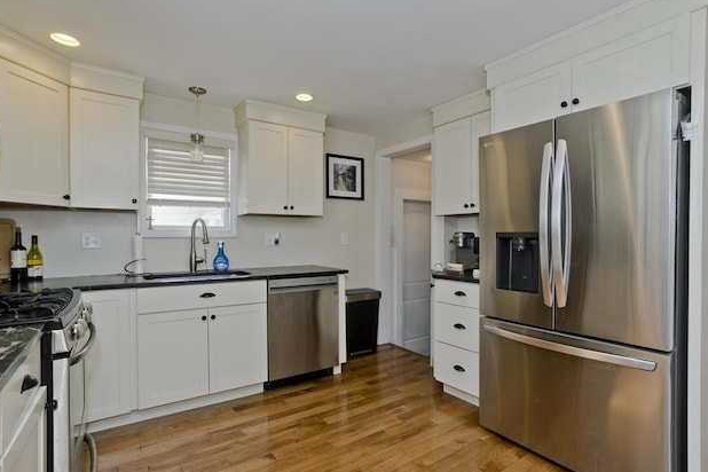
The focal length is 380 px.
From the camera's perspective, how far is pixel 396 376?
10.8 ft

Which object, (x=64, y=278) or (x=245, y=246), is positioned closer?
(x=64, y=278)

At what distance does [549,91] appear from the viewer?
217cm

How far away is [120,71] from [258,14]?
129 cm

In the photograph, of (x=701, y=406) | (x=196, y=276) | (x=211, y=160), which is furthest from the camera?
(x=211, y=160)

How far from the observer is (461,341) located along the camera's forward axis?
272 centimetres

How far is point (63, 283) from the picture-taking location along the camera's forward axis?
2372 mm

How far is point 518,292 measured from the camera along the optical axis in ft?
7.05

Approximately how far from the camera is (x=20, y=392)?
1025 millimetres

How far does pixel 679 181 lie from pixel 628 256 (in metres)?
0.37

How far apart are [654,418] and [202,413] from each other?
262 centimetres

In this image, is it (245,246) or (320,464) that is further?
(245,246)

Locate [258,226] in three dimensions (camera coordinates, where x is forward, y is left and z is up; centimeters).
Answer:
(353, 89, 9)

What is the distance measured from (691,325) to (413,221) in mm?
3016

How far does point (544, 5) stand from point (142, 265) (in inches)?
122

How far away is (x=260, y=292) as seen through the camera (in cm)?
293

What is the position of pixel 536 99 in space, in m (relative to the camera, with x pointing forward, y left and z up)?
(2.23, -1.08, 0.81)

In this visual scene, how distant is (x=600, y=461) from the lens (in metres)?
1.78

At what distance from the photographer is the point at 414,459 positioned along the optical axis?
80.9 inches

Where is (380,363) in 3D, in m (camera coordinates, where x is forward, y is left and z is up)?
(3.62, -0.26, -1.23)

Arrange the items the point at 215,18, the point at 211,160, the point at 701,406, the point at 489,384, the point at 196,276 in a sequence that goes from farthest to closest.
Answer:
the point at 211,160 > the point at 196,276 > the point at 489,384 > the point at 215,18 > the point at 701,406

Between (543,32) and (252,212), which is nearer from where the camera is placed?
(543,32)

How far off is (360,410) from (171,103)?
2.81m
